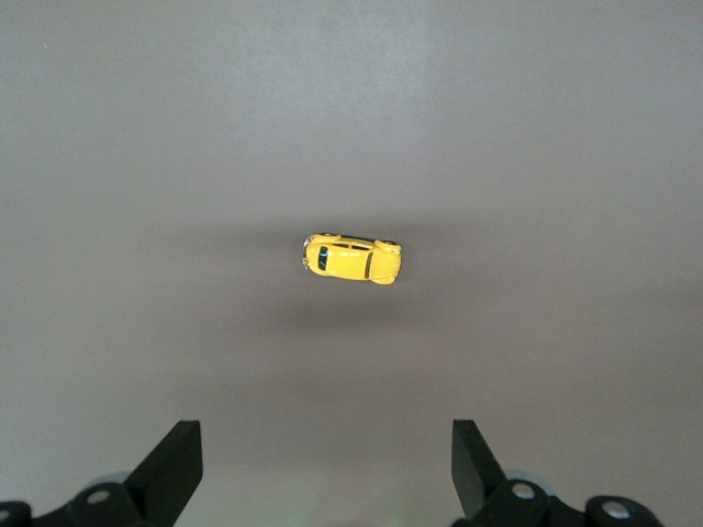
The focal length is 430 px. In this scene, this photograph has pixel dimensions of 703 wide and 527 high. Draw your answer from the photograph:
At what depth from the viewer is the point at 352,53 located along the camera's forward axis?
42.7 cm

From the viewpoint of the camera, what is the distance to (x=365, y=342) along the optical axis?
1.717 feet

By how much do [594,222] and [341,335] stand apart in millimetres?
324

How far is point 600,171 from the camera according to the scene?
46.9cm

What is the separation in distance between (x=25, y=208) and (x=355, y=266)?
36.8cm

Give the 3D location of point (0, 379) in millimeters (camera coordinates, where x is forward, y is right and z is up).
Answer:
(524, -440, -138)

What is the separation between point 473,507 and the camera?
0.118 metres

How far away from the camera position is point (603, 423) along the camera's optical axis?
0.570 meters

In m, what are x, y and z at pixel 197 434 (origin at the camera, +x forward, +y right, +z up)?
(0.151, -0.056, -0.059)

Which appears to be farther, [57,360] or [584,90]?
[57,360]

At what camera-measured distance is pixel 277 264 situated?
49.1cm

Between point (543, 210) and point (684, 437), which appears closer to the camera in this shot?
point (543, 210)

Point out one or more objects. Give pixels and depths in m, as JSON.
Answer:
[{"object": "yellow beetle car", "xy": [353, 258], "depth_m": 0.454}]

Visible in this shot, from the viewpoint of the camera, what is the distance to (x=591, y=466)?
0.591 m

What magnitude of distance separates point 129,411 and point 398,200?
17.01 inches

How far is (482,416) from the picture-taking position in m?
0.560

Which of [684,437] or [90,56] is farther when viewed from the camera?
[684,437]

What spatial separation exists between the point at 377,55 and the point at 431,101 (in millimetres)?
72
